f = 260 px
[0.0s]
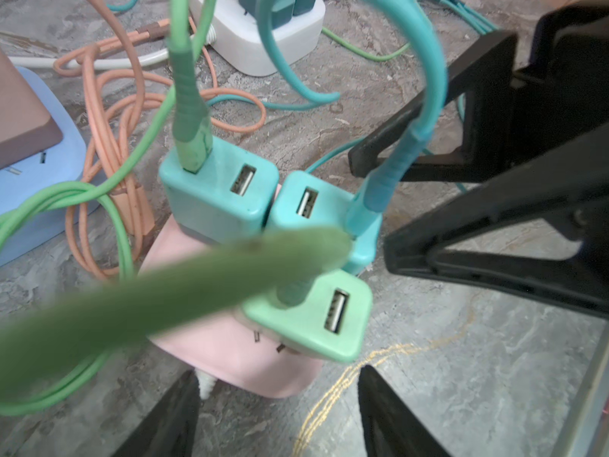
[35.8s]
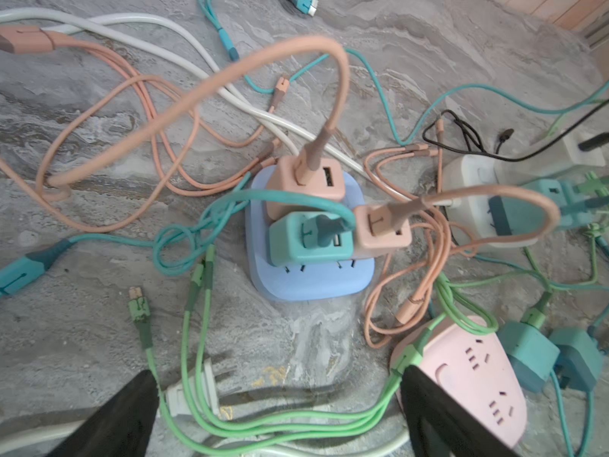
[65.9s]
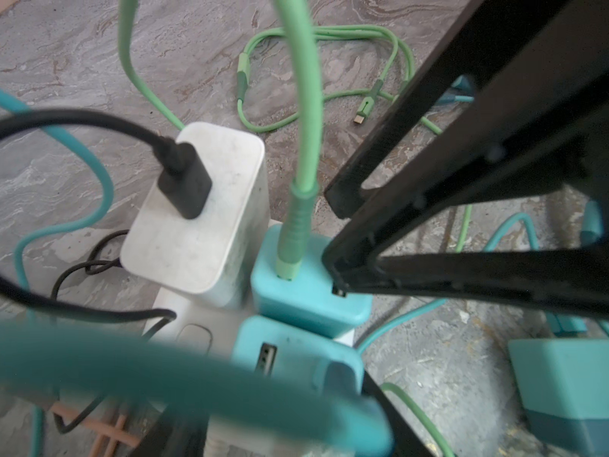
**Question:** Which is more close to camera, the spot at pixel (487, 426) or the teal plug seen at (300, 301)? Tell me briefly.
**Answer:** The teal plug seen at (300, 301), I think.

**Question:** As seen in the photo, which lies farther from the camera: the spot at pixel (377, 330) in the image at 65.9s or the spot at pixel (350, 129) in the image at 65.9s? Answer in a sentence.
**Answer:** The spot at pixel (350, 129) in the image at 65.9s is the more distant one.

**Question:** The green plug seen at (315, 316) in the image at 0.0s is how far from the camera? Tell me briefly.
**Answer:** Maybe 79 millimeters.

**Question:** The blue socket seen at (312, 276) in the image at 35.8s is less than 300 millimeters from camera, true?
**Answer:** Yes

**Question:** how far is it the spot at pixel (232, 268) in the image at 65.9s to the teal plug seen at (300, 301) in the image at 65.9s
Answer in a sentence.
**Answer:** It comes to 24 millimeters.

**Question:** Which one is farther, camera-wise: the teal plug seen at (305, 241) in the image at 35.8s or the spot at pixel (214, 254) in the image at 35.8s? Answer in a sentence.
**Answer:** I think the spot at pixel (214, 254) in the image at 35.8s.

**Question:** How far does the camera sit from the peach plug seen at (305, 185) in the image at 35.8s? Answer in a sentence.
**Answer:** The peach plug seen at (305, 185) in the image at 35.8s sits about 146 millimeters away.

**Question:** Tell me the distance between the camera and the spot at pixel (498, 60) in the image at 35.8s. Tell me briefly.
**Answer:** Approximately 425 millimeters.

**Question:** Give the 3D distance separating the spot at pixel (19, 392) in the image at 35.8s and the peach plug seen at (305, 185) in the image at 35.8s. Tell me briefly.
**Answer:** ~199 millimeters

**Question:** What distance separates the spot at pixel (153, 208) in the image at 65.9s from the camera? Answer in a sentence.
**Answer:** It's roughly 76 millimeters from the lens.

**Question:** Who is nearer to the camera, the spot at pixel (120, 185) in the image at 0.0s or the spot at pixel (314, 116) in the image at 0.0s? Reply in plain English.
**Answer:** Should be the spot at pixel (120, 185) in the image at 0.0s.

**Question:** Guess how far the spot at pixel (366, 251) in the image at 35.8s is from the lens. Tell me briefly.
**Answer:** 163 millimeters, roughly.

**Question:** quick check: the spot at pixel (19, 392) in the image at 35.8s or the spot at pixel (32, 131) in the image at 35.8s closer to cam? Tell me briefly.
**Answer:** The spot at pixel (19, 392) in the image at 35.8s.

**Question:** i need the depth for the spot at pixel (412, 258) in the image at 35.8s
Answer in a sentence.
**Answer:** It's 265 millimeters away.

